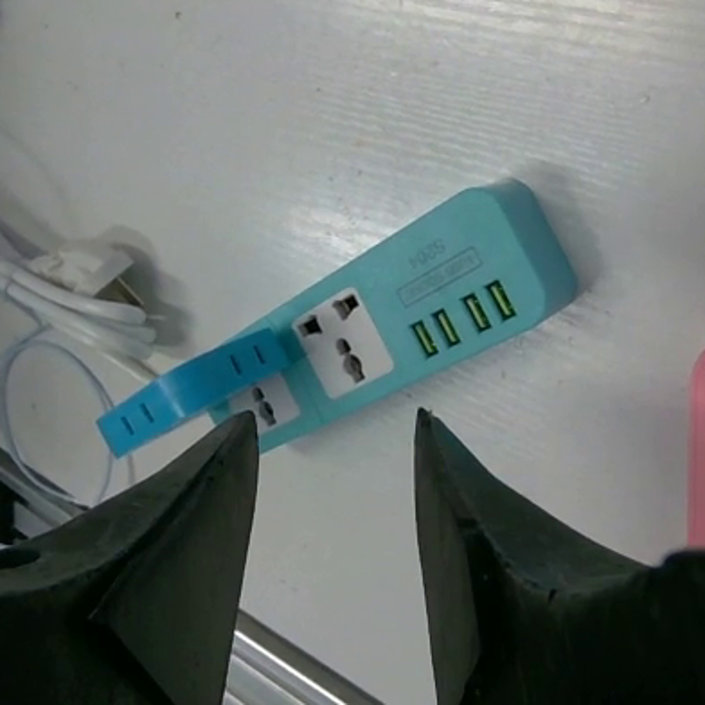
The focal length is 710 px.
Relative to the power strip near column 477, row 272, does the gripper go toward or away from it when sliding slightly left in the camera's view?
away from

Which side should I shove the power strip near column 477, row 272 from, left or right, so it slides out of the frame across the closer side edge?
left

